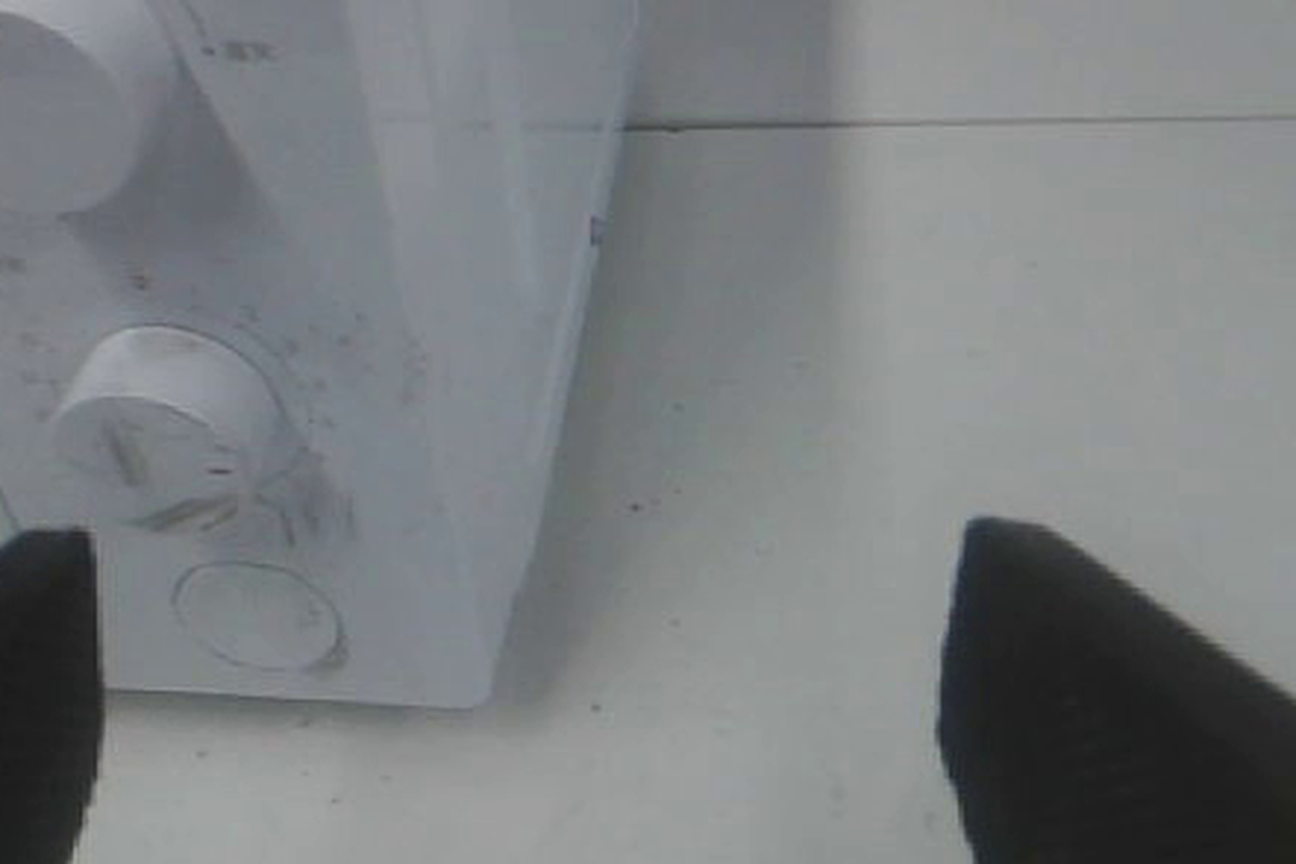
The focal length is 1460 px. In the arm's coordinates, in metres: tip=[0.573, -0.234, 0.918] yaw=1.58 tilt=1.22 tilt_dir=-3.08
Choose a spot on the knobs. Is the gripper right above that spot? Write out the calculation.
Knobs: pixel (39, 72)
Where the gripper would land: below the picture
Error right in the picture ≈ -0.068 m
Error up in the picture ≈ 0.105 m
Picture right, in the arm's axes = (cos(yaw), sin(yaw)) = (cos(1.58), sin(1.58)) = (-0.009, 1.000)
Picture up, in the arm's axes = (-sin(yaw), cos(yaw)) = (-1.000, -0.009)
Move = error right × picture right + error up × picture up = -0.068 × (-0.009, 1.000) + 0.105 × (-1.000, -0.009) = (-0.104, -0.069) m
New position = tip + move = (0.573, -0.234) + (-0.104, -0.069) = (0.469, -0.303) m
Length of the move = √((-0.104)² + (-0.069)²) = 0.125 m
Lined up (within 0.02 m)? 0.125 ≥ 0.02, so no
